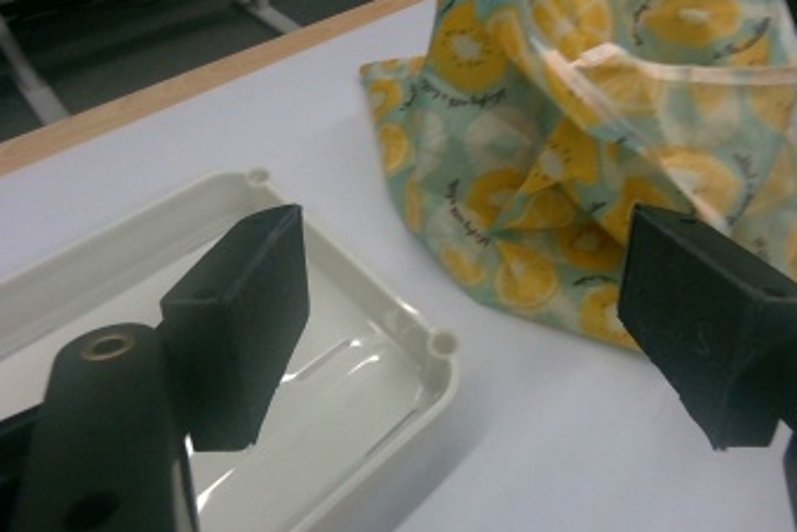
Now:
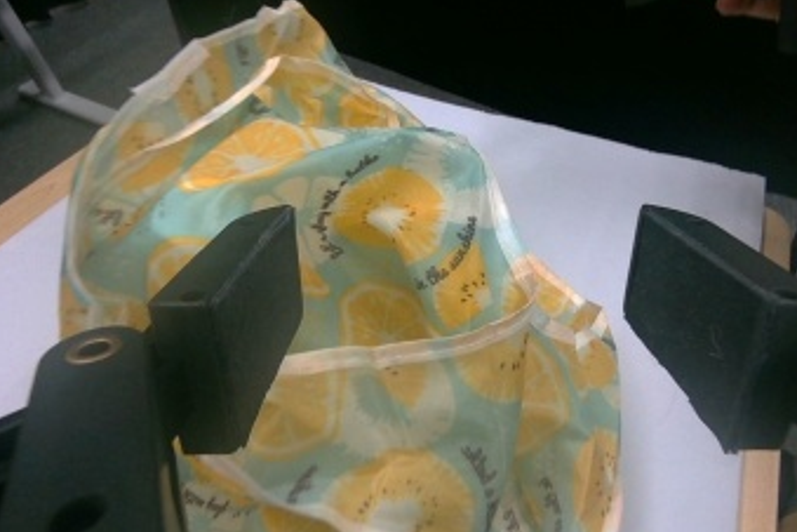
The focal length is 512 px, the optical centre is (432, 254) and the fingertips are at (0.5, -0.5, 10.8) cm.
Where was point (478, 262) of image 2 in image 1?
[765, 48]
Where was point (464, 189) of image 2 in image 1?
[760, 4]
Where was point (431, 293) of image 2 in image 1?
[725, 60]
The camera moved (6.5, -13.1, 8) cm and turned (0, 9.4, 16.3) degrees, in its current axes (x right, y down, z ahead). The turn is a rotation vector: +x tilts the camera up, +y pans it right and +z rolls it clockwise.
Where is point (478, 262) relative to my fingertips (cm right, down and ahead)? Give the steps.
Same point in image 1: (765, 48)
Lens distortion: small
Corrected for the turn = (765, 48) rotated by (0, -9.4, -16.3) degrees = (594, -4)
Shift in y = -4 − 262 = -266 px
Pixels from centre = -4 − 254 = -258 px
Depth = (focal length × move down − pixels from centre × move ahead) ÷ shift = (512 × (-13.1) − (-258) × 8) ÷ (-266) = (-6707.2 − (-2064)) ÷ (-266) = -4643.2 ÷ (-266) = 17.5 cm
Right of the camera = (x − centre x) × depth ÷ focal length = (478 − 432) × 17.5 ÷ 512 = 1.6 cm
Down from the camera = (y − centre y) × depth ÷ focal length = (262 − 254) × 17.5 ÷ 512 = 0.3 cm
Offset = (right, down, depth) − fingertips = (1.6, 0.3, 17.5) − (0.5, -0.5, 10.8) = (1.1, 0.8, 6.7) cm
Between the fingers? no
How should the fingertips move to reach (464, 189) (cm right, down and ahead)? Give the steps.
Same point in image 1: (760, 4)
Lens distortion: small
Corrected for the turn = (760, 4) rotated by (0, -9.4, -16.3) degrees = (579, -42)
Shift in y = -42 − 189 = -231 px
Pixels from centre = -42 − 254 = -296 px
Depth = (focal length × move down − pixels from centre × move ahead) ÷ shift = (512 × (-13.1) − (-296) × 8) ÷ (-231) = (-6707.2 − (-2368)) ÷ (-231) = -4339.2 ÷ (-231) = 18.8 cm
Right of the camera = (x − centre x) × depth ÷ focal length = (464 − 432) × 18.8 ÷ 512 = 1.2 cm
Down from the camera = (y − centre y) × depth ÷ focal length = (189 − 254) × 18.8 ÷ 512 = -2.4 cm
Offset = (right, down, depth) − fingertips = (1.2, -2.4, 18.8) − (0.5, -0.5, 10.8) = (0.7, -1.9, 8.0) cm
Between the fingers? no
